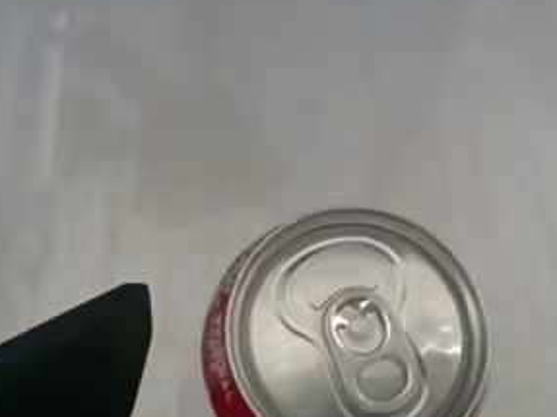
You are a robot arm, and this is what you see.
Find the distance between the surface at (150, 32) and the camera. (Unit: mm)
Its depth is about 313mm.

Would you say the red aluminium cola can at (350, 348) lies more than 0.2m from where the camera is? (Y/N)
N

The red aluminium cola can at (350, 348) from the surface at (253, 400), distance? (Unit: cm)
About 2.2cm, straight-line.

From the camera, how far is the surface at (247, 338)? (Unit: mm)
It's about 130mm away.

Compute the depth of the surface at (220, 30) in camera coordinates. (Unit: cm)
About 31.6cm from the camera.

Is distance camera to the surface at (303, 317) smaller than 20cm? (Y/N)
Y

